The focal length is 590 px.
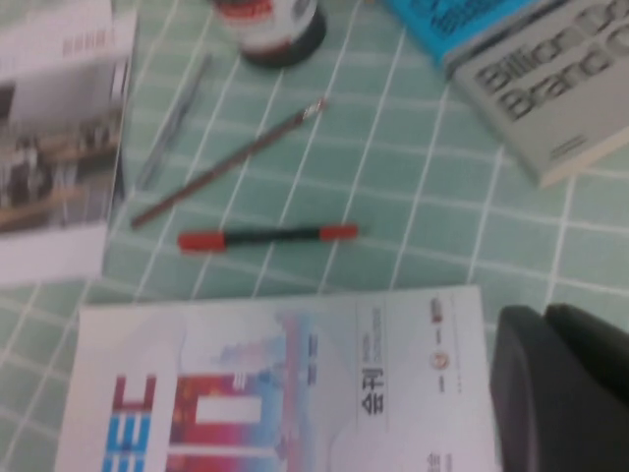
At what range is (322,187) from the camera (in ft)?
1.528

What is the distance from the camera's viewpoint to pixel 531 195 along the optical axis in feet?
1.344

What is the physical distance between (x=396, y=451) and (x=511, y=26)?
1.047 ft

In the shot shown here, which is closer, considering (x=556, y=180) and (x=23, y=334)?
(x=556, y=180)

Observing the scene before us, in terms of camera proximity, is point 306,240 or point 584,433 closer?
point 584,433

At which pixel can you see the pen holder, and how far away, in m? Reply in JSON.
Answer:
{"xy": [280, 29], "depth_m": 0.492}

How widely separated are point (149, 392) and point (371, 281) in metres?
0.176

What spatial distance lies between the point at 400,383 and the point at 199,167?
0.850 ft

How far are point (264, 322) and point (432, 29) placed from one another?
0.266 metres

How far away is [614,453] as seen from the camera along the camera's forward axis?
68 mm

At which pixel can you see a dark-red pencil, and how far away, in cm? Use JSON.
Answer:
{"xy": [227, 162], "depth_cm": 50.5}

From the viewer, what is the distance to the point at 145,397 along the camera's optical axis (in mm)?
423

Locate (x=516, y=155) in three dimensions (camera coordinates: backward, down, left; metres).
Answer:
(-0.415, -0.060, -0.146)

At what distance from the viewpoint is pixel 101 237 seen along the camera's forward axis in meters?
0.510

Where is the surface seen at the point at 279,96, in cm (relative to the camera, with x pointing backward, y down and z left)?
(-52.2, -12.8, 2.4)

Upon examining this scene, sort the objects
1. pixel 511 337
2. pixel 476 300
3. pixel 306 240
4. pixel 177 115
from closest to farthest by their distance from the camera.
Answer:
pixel 511 337 → pixel 476 300 → pixel 306 240 → pixel 177 115

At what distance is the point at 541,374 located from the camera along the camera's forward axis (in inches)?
3.51

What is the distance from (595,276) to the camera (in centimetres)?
37.4

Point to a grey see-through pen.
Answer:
[172, 122]

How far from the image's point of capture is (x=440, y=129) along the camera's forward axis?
0.456 meters
